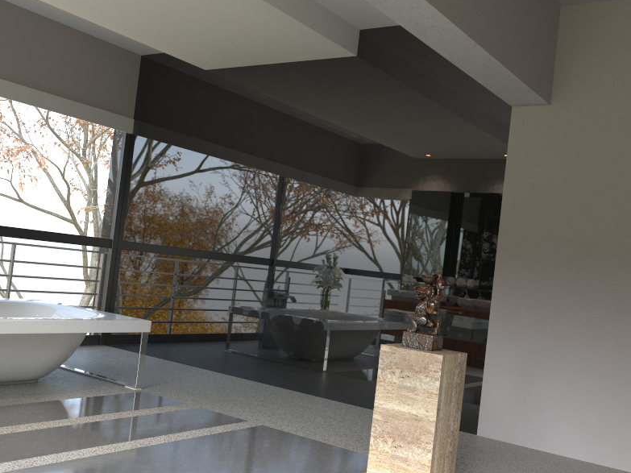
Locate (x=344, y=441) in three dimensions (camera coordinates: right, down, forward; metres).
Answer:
(0.18, 1.25, 4.31)

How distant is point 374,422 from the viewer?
3.42 meters

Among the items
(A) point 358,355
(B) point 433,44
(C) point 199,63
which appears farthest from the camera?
(C) point 199,63

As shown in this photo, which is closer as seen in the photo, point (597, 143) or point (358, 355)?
point (597, 143)

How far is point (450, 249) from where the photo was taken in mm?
5217

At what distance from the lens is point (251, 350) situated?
6.16 meters

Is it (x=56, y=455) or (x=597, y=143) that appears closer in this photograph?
(x=56, y=455)

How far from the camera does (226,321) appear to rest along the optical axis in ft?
20.9

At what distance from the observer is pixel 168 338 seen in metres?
6.75

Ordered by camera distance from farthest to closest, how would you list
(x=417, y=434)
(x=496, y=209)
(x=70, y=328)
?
(x=496, y=209) → (x=70, y=328) → (x=417, y=434)

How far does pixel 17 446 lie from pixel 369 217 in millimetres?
3105

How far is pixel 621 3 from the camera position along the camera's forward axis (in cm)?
471

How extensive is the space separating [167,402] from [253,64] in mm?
3161

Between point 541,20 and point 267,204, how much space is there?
269 centimetres

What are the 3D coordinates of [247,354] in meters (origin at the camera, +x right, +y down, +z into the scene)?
(-0.59, 1.02, 6.19)

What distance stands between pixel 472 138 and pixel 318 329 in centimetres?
194

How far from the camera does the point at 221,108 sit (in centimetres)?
666

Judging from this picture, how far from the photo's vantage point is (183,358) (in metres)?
6.62

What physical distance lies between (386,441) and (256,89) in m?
3.91

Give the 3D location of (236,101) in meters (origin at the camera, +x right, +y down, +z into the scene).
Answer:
(-0.72, -1.24, 6.56)

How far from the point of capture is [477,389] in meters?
4.99

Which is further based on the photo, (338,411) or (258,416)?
(338,411)

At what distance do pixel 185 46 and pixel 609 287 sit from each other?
3890mm
